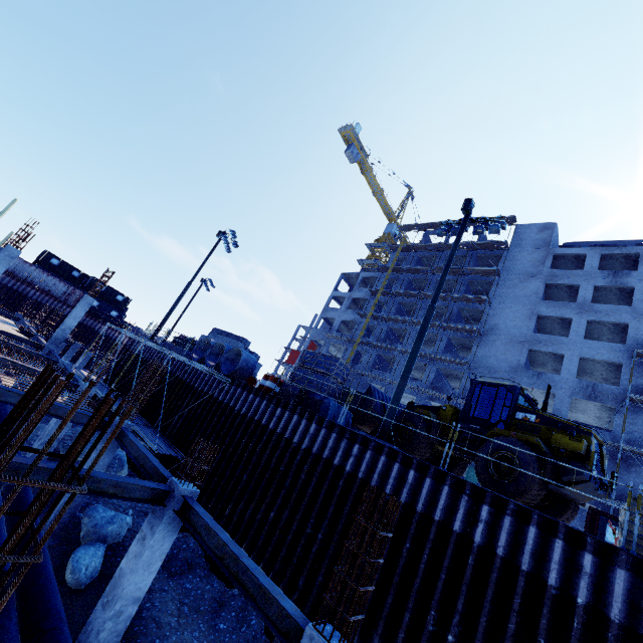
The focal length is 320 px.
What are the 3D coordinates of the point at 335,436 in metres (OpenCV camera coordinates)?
(0.48, 4.07, 11.37)

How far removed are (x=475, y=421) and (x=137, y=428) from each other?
15192 millimetres

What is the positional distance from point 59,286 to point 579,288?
204 ft

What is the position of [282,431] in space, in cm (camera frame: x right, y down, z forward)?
(-154, 439, 1282)

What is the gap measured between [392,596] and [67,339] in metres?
43.6

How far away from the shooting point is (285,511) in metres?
10.9

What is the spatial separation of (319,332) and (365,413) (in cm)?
3351

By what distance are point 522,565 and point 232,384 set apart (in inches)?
505

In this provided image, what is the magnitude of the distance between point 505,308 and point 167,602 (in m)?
37.1

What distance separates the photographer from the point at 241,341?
81.9ft

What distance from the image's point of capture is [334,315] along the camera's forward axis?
4925cm

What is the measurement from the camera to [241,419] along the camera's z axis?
14.4m

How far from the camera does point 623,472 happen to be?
78.6 feet

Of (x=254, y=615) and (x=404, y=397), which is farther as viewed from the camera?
(x=404, y=397)

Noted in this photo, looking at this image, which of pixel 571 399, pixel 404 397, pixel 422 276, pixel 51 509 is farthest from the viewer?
pixel 422 276

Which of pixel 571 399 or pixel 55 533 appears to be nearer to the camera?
pixel 55 533

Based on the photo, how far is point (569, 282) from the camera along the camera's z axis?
33.2 meters

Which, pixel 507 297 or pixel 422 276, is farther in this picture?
pixel 422 276

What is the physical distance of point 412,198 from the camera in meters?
75.4

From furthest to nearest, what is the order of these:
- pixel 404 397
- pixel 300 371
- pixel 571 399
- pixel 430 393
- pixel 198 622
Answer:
pixel 404 397 → pixel 430 393 → pixel 571 399 → pixel 300 371 → pixel 198 622

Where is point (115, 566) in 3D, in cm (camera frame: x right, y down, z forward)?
(-630, 747, 981)

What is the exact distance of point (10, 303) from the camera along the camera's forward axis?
3762 cm

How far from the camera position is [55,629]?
6.19 m
